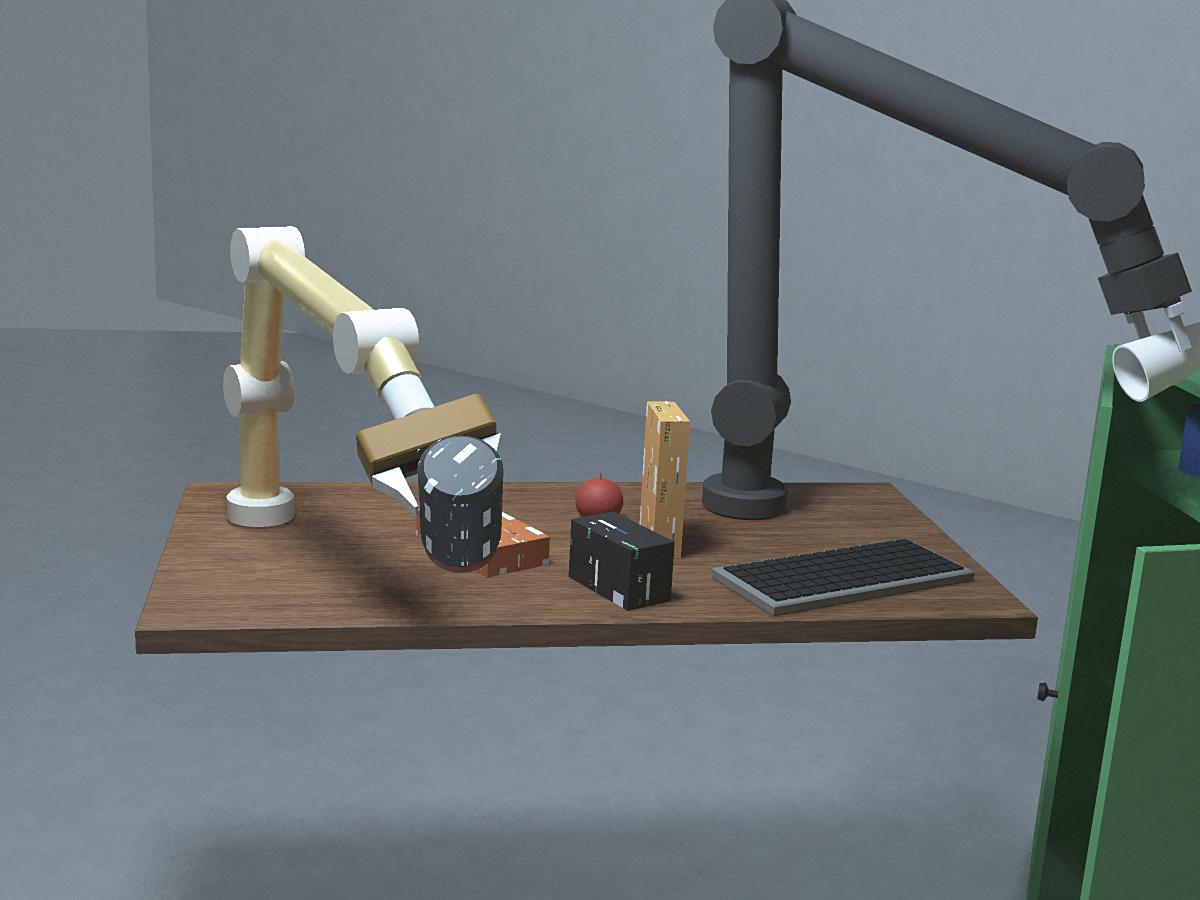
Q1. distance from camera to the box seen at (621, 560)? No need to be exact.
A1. 1.7 metres.

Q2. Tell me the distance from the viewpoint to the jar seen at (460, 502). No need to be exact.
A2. 1.4 metres.

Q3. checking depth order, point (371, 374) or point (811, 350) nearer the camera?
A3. Point (371, 374).

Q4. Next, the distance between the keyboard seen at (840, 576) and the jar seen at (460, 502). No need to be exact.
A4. 0.6 metres.

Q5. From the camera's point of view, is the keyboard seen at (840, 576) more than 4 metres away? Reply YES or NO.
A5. NO.

